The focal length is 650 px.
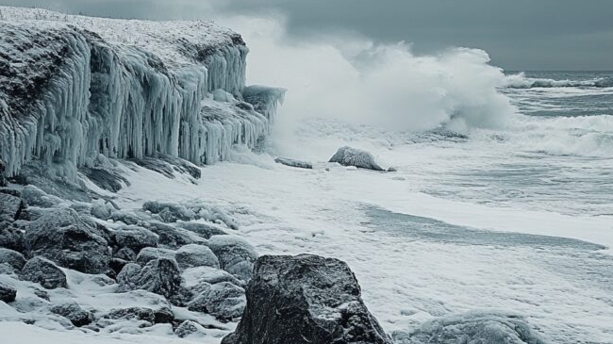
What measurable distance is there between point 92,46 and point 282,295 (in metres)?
11.0

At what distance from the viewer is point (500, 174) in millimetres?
20852

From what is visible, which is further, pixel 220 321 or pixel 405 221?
pixel 405 221

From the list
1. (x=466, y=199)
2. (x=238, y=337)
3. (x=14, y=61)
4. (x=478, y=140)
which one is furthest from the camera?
(x=478, y=140)

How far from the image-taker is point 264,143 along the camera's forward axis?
2438cm

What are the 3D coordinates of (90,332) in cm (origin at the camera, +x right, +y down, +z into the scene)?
(-170, 127, 530)

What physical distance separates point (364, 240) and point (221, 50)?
1296 centimetres

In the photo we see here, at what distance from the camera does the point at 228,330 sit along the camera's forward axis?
5.96 metres

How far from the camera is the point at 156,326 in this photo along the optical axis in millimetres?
5645

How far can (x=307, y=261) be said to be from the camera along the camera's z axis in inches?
203

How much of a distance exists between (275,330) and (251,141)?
17683 millimetres

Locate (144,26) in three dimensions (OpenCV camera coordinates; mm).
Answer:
(-5618, -5080, 23220)

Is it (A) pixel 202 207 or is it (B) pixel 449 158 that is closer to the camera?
(A) pixel 202 207

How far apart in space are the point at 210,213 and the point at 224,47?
1187 cm

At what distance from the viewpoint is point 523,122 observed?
3518 centimetres

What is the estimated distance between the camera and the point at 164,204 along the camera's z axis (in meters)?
12.0

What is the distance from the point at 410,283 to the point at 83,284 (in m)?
4.22

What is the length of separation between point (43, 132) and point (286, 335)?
9.13m

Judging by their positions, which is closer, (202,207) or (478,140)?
(202,207)

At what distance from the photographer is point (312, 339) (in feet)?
15.0

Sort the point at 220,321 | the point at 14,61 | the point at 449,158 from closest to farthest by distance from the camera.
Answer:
the point at 220,321
the point at 14,61
the point at 449,158

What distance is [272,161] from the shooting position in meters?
21.4

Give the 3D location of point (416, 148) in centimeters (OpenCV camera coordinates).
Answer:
(486, -104, 2833)
